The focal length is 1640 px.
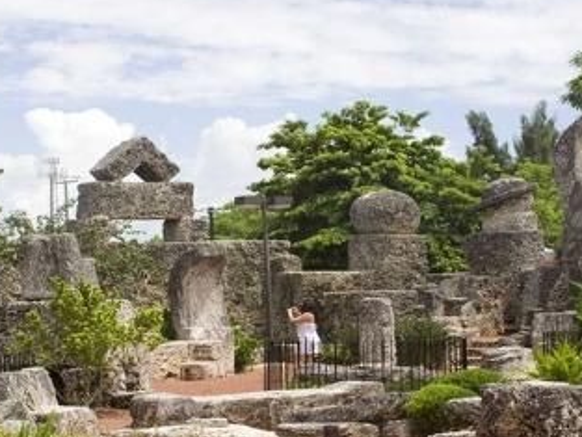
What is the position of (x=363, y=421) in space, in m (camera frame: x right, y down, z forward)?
(0.74, 2.06, 16.74)

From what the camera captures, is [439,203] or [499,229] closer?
[499,229]

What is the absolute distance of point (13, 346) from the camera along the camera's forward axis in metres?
21.8

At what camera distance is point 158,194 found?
32834 mm

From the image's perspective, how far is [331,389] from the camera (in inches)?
723

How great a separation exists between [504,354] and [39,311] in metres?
6.44

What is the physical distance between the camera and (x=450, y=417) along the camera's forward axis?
15375 millimetres

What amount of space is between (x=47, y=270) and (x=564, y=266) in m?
9.55

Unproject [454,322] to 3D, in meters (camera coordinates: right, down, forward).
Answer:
(2.92, 1.86, 29.40)

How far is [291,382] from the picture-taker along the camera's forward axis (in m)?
22.0

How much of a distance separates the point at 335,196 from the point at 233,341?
16.0 m

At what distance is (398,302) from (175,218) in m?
5.56

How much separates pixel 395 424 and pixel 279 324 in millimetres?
17041

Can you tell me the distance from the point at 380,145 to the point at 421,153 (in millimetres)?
1749

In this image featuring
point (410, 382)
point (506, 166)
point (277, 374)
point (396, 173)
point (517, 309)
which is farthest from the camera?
point (506, 166)

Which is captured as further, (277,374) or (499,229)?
(499,229)

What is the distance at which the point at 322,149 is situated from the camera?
150 feet

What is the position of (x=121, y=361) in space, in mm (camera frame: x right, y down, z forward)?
(-2222, 1881, 21480)

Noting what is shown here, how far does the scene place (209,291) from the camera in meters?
29.1

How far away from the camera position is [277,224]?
46.4 metres

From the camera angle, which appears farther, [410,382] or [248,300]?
[248,300]

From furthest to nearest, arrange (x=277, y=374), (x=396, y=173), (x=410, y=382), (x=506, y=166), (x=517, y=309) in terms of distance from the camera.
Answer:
(x=506, y=166) → (x=396, y=173) → (x=517, y=309) → (x=277, y=374) → (x=410, y=382)

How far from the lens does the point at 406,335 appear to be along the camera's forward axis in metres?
26.5
